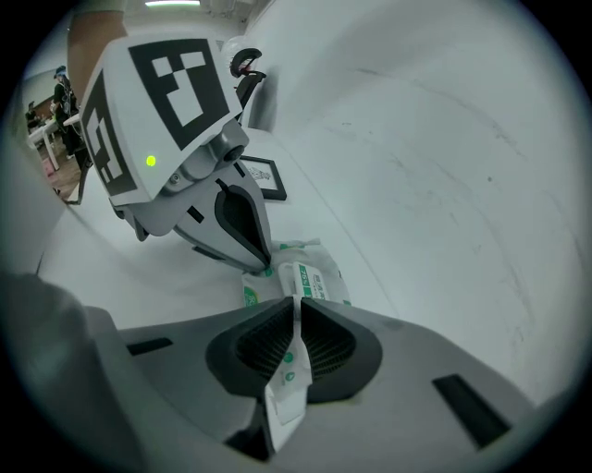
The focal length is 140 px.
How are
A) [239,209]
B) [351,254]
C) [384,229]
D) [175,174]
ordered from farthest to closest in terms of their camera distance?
1. [351,254]
2. [384,229]
3. [239,209]
4. [175,174]

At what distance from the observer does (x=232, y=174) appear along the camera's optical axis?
0.119 m

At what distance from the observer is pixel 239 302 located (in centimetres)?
15.6

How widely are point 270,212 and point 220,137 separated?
7.21 inches

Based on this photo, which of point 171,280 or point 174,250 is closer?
point 171,280

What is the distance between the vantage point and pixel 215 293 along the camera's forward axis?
154 millimetres

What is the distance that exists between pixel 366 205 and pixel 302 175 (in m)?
0.217

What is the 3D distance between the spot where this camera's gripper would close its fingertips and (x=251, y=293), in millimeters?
57

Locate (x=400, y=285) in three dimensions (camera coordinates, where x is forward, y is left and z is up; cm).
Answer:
(21.2, -18.8, -9.7)

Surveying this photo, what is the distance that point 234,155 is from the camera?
93mm

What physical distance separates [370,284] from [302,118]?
49.8 cm

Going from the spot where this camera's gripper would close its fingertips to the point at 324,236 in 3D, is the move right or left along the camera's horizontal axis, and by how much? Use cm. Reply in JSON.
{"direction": "right", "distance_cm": 6.0}

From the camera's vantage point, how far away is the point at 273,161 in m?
0.343

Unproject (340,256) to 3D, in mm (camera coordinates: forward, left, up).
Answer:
(256, -83, -45)

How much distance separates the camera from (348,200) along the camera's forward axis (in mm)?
293

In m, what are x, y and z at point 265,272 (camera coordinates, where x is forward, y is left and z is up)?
(0.150, 0.036, -0.044)

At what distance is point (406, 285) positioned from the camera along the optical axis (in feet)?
0.661

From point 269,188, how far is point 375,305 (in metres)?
0.298

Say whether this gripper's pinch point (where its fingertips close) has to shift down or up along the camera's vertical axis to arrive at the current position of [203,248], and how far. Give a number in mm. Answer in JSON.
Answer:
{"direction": "up", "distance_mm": 40}

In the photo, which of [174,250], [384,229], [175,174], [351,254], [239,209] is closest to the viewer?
[175,174]

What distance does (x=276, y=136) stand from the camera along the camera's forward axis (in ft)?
1.730

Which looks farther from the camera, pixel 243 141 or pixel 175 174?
pixel 243 141

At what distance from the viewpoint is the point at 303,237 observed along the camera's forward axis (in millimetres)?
251

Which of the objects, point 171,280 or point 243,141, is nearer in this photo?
point 243,141

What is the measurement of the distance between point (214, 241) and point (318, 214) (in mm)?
239

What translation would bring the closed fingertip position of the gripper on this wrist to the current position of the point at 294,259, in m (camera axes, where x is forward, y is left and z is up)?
(0.050, -0.004, 0.023)

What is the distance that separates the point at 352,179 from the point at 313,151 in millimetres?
164
